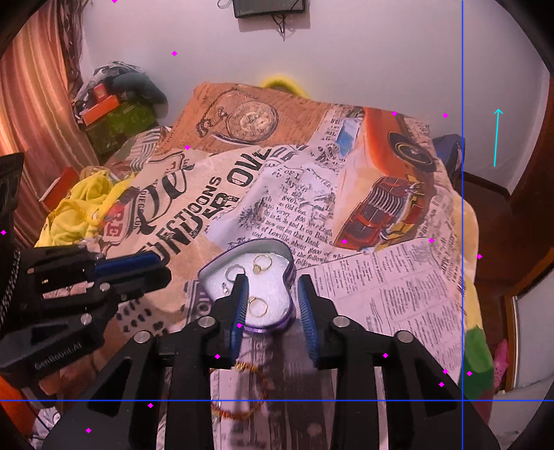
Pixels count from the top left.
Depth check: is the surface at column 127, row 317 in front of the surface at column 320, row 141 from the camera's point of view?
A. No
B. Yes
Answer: B
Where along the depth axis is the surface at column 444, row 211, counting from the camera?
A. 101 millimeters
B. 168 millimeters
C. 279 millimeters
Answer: C
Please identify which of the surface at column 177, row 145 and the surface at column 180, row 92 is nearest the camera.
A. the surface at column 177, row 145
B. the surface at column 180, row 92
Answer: A
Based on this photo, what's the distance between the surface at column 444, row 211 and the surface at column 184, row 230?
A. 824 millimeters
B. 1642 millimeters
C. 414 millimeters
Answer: C
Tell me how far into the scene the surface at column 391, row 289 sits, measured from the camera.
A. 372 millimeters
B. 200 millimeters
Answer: B
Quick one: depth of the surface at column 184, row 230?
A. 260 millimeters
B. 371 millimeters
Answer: A
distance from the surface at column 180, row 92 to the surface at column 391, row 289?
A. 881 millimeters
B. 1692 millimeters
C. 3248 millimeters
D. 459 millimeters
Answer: B
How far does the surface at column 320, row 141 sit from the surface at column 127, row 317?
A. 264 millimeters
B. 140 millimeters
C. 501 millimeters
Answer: C
